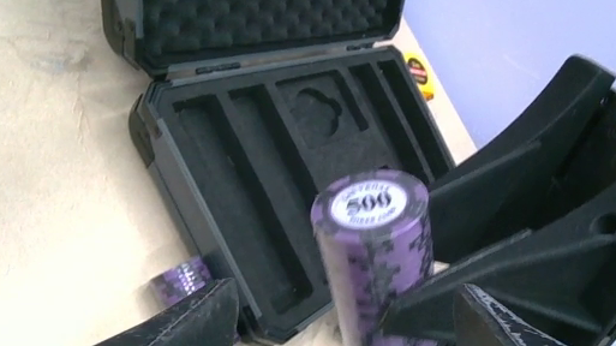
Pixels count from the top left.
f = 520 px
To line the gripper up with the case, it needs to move 93 millimeters left.
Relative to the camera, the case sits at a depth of 438 millimeters.
